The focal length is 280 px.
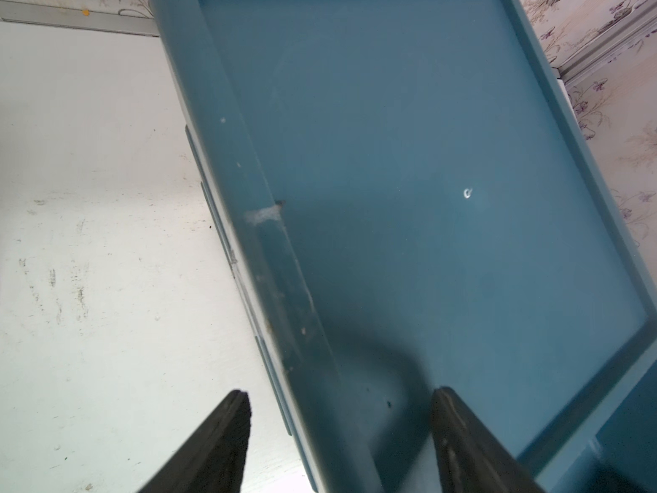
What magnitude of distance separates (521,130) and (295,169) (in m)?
0.126

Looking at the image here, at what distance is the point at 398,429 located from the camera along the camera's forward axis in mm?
93

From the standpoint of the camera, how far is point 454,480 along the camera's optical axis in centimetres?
7.9

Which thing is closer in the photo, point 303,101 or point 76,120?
point 303,101

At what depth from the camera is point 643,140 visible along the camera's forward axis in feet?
1.687

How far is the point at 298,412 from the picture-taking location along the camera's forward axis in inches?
3.00

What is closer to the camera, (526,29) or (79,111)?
(526,29)

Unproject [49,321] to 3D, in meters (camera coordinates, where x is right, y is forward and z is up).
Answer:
(-0.233, 0.251, -0.059)

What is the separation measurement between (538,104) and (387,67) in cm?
9.8

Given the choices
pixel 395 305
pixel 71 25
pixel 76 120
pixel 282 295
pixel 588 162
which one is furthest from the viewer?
pixel 71 25

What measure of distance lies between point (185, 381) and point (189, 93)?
26.0 centimetres

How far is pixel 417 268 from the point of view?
4.21 inches

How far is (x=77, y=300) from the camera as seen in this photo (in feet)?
0.850

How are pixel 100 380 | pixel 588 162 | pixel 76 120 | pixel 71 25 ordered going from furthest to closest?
pixel 71 25 → pixel 76 120 → pixel 100 380 → pixel 588 162

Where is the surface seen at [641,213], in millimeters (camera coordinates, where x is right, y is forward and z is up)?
(631, 535, 63)

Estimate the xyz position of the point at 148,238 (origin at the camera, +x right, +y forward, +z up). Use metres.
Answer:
(-0.174, 0.284, 0.008)

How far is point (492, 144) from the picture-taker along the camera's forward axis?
0.438 feet

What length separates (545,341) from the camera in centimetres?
12.1

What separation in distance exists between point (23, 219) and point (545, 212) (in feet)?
1.289

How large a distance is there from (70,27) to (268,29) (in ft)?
1.147

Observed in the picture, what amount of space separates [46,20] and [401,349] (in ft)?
1.485

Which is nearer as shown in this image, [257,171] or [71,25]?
[257,171]

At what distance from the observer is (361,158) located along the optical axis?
0.351 ft
